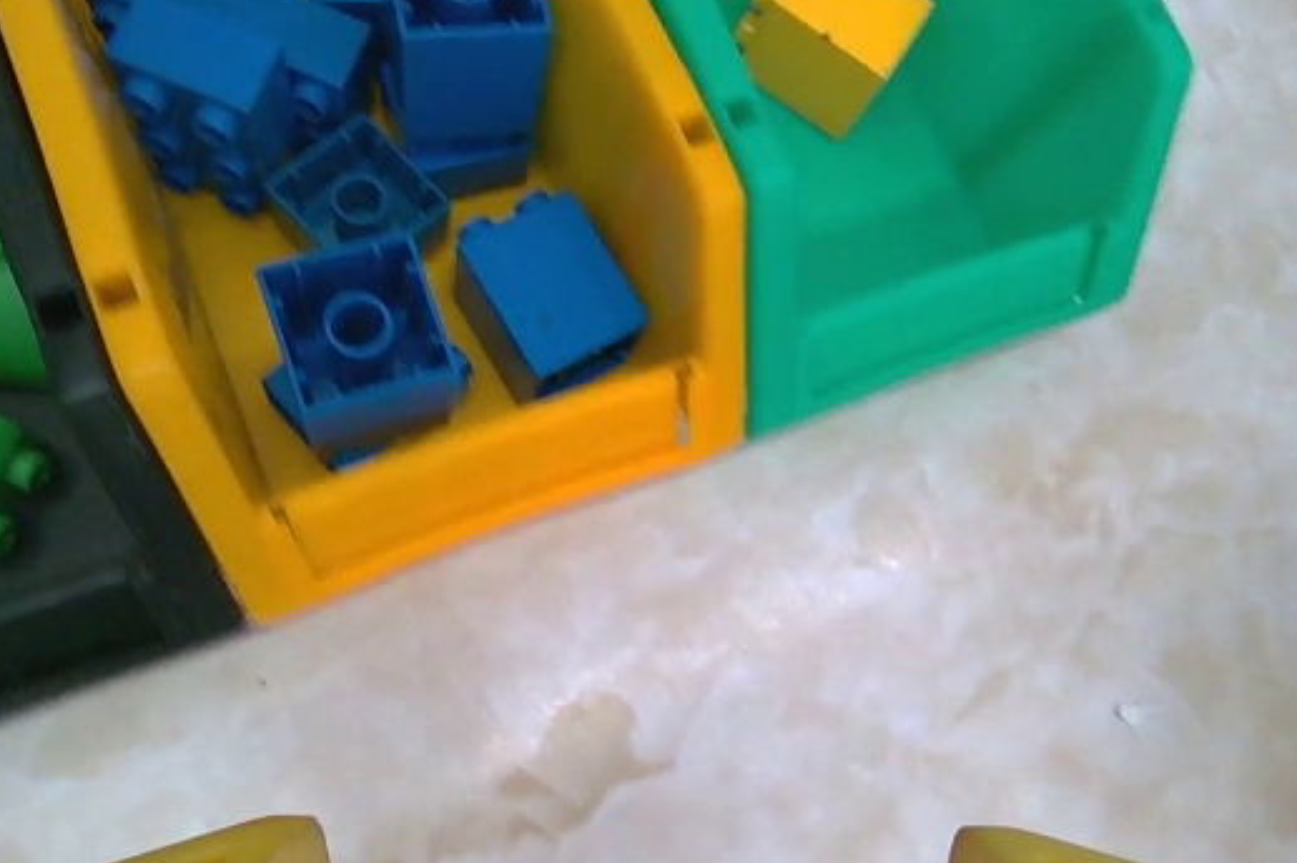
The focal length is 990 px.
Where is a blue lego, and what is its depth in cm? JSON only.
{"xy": [543, 292], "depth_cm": 23.3}
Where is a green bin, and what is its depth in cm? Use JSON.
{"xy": [974, 217], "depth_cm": 29.8}
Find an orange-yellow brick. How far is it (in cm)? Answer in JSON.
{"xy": [834, 21], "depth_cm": 26.5}
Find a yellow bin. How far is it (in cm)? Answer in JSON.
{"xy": [299, 530], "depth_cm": 20.2}
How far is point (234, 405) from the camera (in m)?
0.230
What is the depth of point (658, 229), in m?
0.218
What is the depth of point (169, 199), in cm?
24.7
